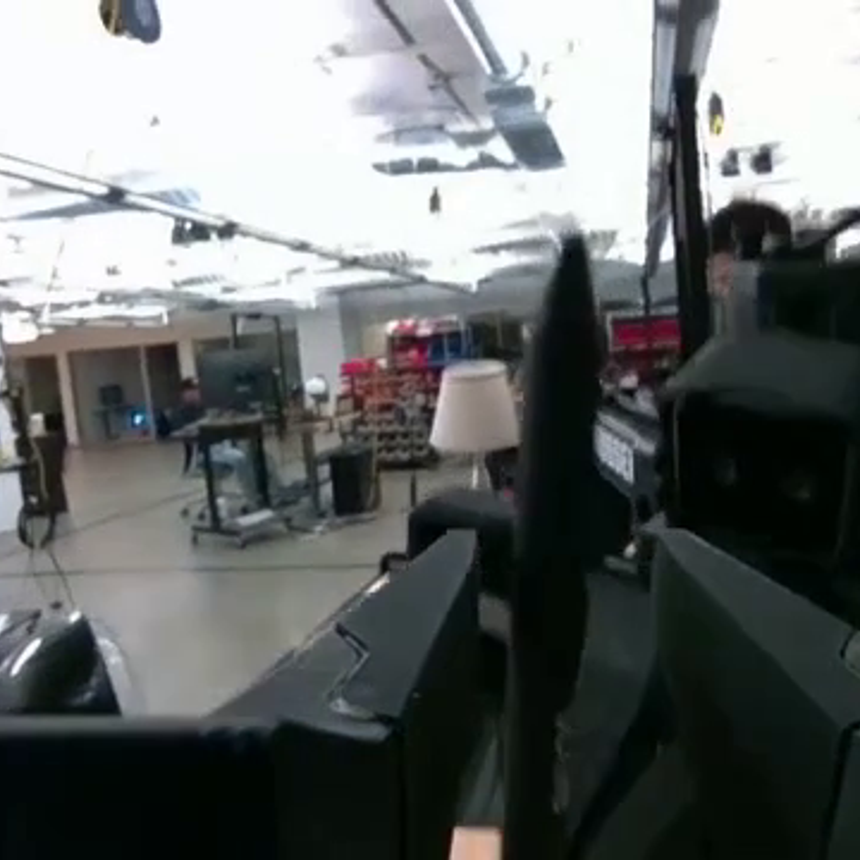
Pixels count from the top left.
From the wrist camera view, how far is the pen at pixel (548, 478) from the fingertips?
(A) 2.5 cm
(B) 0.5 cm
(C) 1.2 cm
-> A
